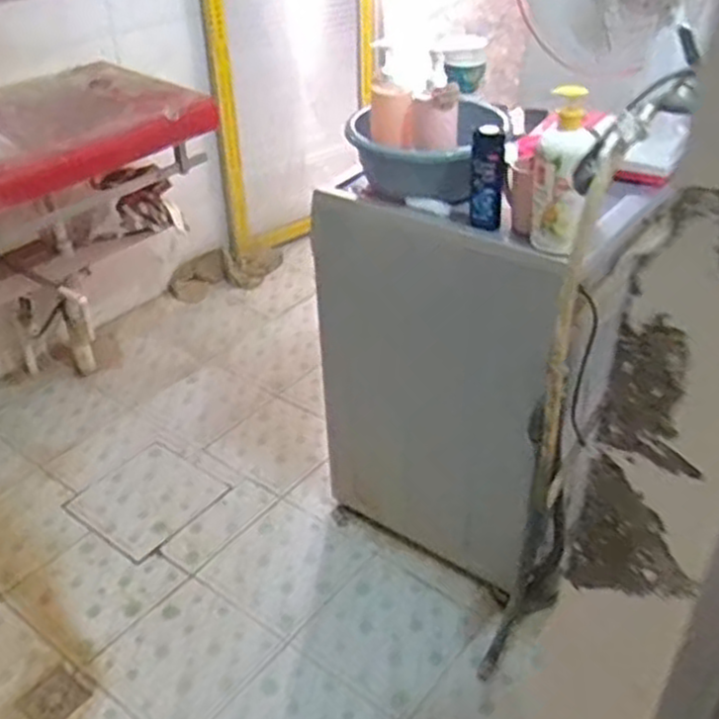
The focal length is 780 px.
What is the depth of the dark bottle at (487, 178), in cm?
128.6
